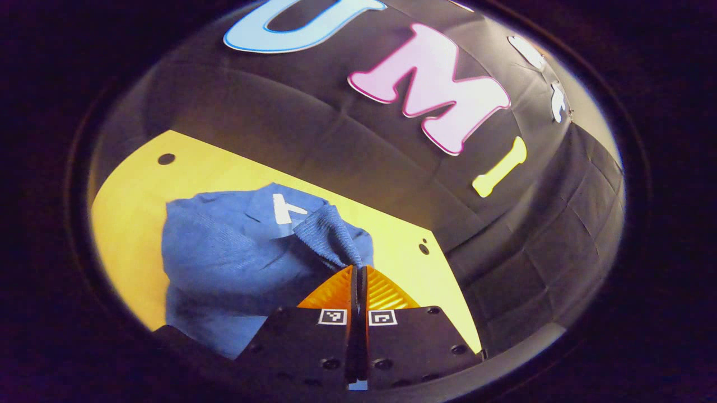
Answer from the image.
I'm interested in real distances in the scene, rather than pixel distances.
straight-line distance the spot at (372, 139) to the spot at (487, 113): 0.298 meters
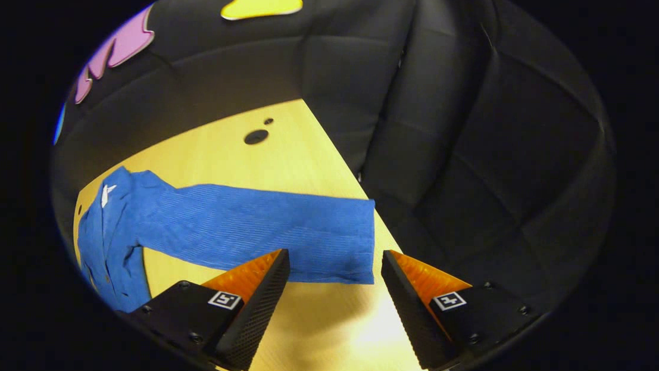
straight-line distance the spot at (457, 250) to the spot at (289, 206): 0.577 meters
